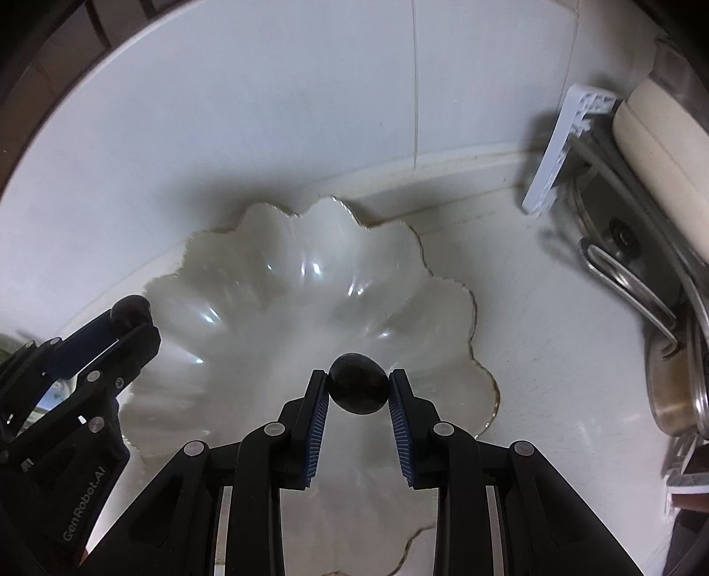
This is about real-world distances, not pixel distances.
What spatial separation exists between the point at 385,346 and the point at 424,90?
0.21m

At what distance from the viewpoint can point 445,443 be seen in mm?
68

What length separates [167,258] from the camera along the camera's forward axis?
22.3 cm

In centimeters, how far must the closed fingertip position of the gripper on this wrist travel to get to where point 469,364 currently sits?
6.7

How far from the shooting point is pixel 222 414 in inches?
8.08

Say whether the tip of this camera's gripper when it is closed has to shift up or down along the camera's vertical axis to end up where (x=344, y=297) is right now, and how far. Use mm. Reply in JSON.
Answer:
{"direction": "up", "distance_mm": 42}

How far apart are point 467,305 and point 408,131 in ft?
0.51

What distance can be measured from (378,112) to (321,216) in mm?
96

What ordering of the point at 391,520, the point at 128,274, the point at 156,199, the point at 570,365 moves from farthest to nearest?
the point at 128,274, the point at 570,365, the point at 156,199, the point at 391,520

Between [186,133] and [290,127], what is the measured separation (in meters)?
0.08

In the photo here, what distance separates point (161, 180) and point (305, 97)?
0.412 ft

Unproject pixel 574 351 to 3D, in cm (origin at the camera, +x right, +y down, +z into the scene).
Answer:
(20.3, 4.3, 19.4)

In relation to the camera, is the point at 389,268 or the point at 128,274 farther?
the point at 128,274

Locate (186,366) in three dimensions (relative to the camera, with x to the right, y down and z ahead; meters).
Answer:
(-0.159, 0.056, 0.212)

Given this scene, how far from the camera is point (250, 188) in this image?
0.20 metres

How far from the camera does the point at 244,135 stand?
0.16m

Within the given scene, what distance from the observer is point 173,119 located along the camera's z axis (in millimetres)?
119

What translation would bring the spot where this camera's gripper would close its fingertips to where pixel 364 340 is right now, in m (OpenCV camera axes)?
(0.004, -0.009, 0.083)

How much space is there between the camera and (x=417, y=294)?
0.597 feet

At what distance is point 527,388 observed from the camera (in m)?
0.19

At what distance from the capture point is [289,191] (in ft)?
0.72

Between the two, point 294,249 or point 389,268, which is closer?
point 389,268

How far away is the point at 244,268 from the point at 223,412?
0.422 feet

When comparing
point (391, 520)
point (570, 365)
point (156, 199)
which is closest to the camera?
point (391, 520)

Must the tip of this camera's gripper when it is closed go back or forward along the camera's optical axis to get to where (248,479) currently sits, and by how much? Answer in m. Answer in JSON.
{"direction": "back", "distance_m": 0.076}

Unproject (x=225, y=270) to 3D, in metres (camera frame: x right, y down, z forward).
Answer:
(-0.117, -0.030, 0.220)
